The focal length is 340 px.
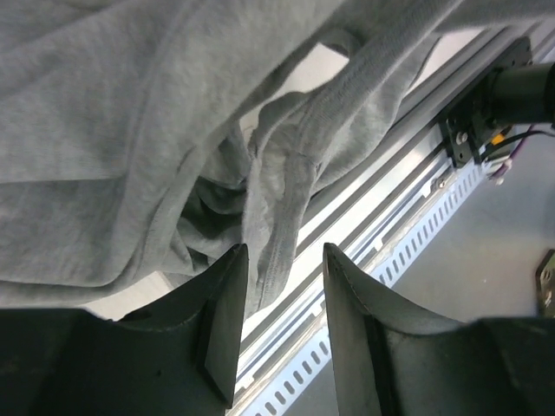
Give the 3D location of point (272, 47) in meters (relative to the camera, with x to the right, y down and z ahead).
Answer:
(-0.003, -0.054, 0.113)

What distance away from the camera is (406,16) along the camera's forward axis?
0.104 m

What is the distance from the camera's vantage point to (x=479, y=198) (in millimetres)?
426

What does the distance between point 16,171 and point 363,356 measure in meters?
0.127

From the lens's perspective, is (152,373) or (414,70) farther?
(414,70)

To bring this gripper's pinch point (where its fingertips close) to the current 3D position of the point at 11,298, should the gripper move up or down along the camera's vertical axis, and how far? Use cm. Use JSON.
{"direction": "down", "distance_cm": 2.2}

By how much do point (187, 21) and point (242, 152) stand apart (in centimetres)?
8.8

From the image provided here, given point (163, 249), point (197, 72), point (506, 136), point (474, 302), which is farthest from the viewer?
point (474, 302)

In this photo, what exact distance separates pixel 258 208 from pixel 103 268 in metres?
0.079

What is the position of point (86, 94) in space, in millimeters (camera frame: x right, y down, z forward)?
(-78, -46, 134)

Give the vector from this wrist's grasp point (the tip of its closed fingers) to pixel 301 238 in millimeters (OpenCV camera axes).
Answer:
(14, 5, 117)

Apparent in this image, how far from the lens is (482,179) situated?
0.420m

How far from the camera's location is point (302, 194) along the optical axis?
172 mm

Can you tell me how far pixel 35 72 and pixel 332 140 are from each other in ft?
0.378

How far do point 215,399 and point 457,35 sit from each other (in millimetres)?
399

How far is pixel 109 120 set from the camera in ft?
0.459

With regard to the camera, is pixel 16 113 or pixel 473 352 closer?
pixel 473 352

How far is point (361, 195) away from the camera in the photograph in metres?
0.298

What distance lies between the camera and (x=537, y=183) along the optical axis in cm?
52.9

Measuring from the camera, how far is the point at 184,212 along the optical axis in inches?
7.49

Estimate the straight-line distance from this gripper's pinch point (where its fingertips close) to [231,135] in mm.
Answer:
67

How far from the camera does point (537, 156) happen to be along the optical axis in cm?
51.4

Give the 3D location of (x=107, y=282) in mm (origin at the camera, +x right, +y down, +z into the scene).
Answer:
(-82, 34, 157)

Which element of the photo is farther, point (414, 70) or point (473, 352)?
point (414, 70)

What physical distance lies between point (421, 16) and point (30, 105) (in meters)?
0.136

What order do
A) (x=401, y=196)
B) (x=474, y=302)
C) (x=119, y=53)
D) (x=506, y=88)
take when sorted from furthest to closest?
(x=474, y=302) → (x=506, y=88) → (x=401, y=196) → (x=119, y=53)

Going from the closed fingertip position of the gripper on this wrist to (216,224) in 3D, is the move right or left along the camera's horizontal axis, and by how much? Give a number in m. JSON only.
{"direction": "left", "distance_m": 0.040}
